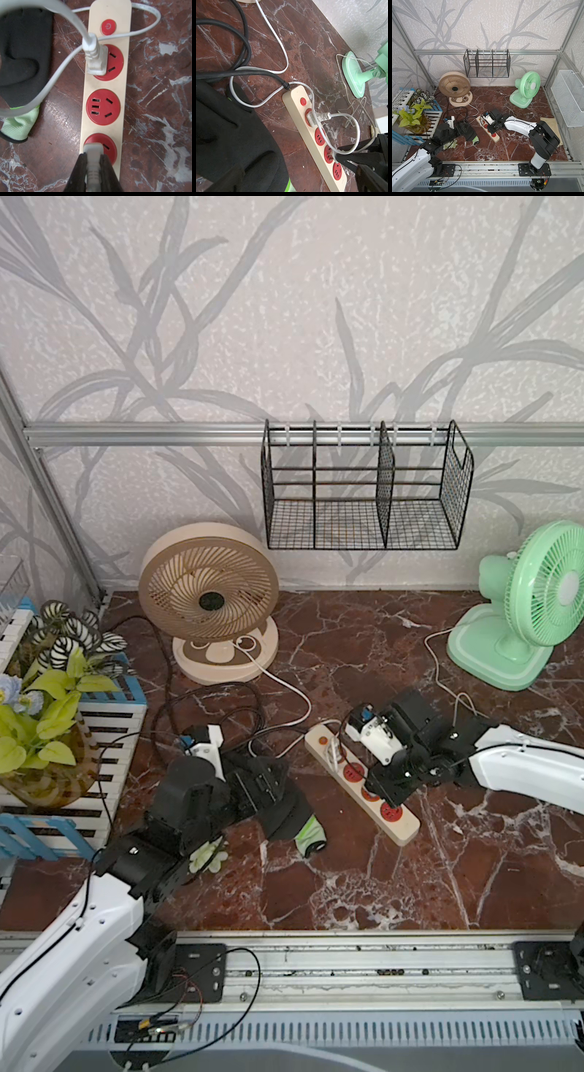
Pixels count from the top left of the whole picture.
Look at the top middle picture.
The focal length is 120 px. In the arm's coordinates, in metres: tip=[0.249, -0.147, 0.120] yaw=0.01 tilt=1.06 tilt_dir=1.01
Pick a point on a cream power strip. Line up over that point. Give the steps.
Cream power strip: pixel (295, 96)
Spot straight below the gripper: (248, 163)
Offset right in the picture ≈ 0.067 m
Offset up in the picture ≈ 0.107 m
Picture right, in the arm's axes = (cos(yaw), sin(yaw)) = (cos(0.01), sin(0.01)) = (1.000, 0.010)
Picture up, in the arm's axes = (-sin(yaw), cos(yaw)) = (-0.010, 1.000)
Move = offset right × picture right + offset up × picture up = 0.067 × (1.000, 0.010) + 0.107 × (-0.010, 1.000) = (0.066, 0.108) m
Goal = tip + move = (0.249, -0.147) + (0.066, 0.108) = (0.315, -0.039) m
Length of the move = √(0.066² + 0.108²) = 0.127 m
Lined up before the move (within 0.02 m)? 0.127 ≥ 0.02, so no
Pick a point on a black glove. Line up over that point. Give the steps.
Black glove: pixel (204, 127)
Spot straight below the gripper: (248, 163)
Offset right in the picture ≈ -0.058 m
Offset up in the picture ≈ 0.038 m
Picture right, in the arm's axes = (cos(yaw), sin(yaw)) = (cos(0.01), sin(0.01)) = (1.000, 0.010)
Picture up, in the arm's axes = (-sin(yaw), cos(yaw)) = (-0.010, 1.000)
Move = offset right × picture right + offset up × picture up = -0.058 × (1.000, 0.010) + 0.038 × (-0.010, 1.000) = (-0.058, 0.037) m
Goal = tip + move = (0.249, -0.147) + (-0.058, 0.037) = (0.191, -0.110) m
Length of the move = √((-0.058)² + 0.037²) = 0.069 m
Lined up before the move (within 0.02 m)? 0.069 ≥ 0.02, so no
